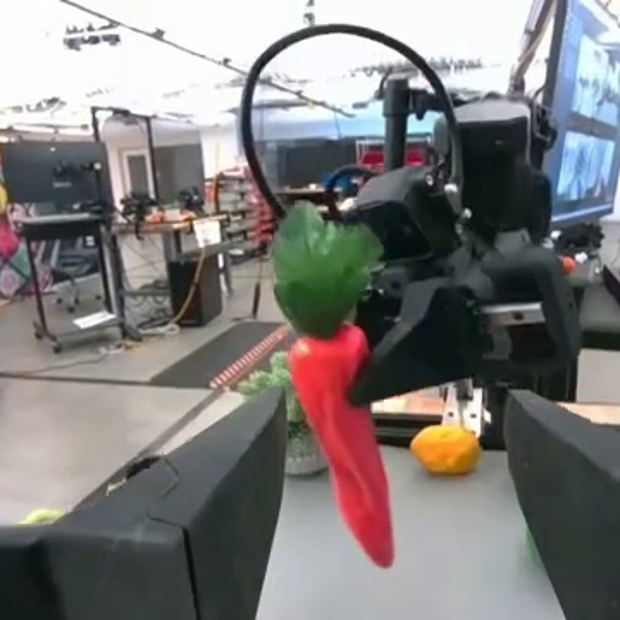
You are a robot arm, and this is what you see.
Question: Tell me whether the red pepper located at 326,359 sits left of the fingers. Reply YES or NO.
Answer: YES

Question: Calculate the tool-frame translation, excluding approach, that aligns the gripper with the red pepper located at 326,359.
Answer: Move 2.1 cm to the left and 5.2 cm down.

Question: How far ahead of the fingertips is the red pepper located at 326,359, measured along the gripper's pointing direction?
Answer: Estimated 13.9 cm.

